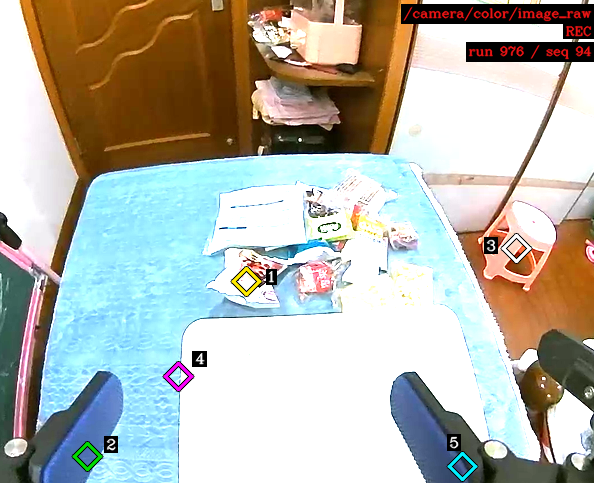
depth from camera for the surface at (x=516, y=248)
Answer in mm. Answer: 1258 mm
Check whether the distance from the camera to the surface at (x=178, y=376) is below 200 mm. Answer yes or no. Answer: No
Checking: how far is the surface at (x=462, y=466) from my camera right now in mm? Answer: 63 mm
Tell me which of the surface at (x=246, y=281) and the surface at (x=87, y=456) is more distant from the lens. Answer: The surface at (x=246, y=281)
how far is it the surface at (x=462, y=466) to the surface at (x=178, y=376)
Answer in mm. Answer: 384 mm
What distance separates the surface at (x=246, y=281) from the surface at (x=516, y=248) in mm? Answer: 1300 mm
